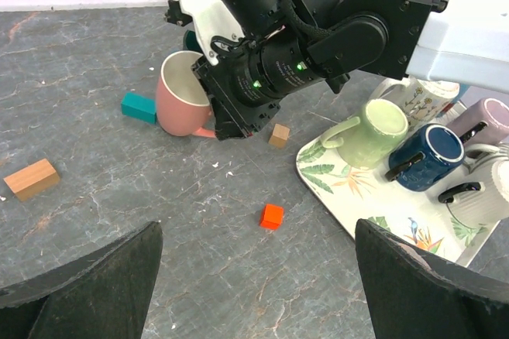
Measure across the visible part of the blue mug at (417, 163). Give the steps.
True size ≈ 11.5 cm
Edges: (396, 180), (456, 135)
Apparent size = √((456 - 396)² + (180 - 135)²) = 75 px
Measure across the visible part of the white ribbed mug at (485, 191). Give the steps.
True size ≈ 8.8 cm
Edges: (476, 169), (498, 220)
Apparent size = √((498 - 476)² + (220 - 169)²) = 56 px
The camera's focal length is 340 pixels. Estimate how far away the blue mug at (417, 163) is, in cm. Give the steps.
Depth = focal length × true size / apparent size = 340 × 11.5 / 75 = 52.1 cm
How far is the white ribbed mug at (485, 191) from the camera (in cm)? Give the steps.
Depth = focal length × true size / apparent size = 340 × 8.8 / 56 = 53.4 cm
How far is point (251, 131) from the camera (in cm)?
37.2
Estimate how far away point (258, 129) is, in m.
0.378
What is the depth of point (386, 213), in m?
0.538
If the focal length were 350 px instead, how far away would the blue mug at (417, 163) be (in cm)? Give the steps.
Depth = focal length × true size / apparent size = 350 × 11.5 / 75 = 53.7 cm
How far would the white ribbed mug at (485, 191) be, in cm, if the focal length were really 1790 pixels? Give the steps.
Depth = focal length × true size / apparent size = 1790 × 8.8 / 56 = 281.3 cm
